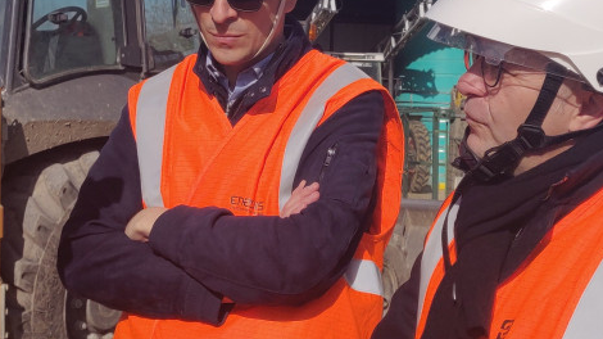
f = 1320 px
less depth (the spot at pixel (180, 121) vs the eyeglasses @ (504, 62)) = The eyeglasses @ (504, 62)
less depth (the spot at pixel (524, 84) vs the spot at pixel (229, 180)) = The spot at pixel (524, 84)
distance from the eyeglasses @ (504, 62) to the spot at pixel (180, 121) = 0.6 m
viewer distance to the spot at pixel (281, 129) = 1.9 m
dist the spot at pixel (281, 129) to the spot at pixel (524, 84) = 0.5 m
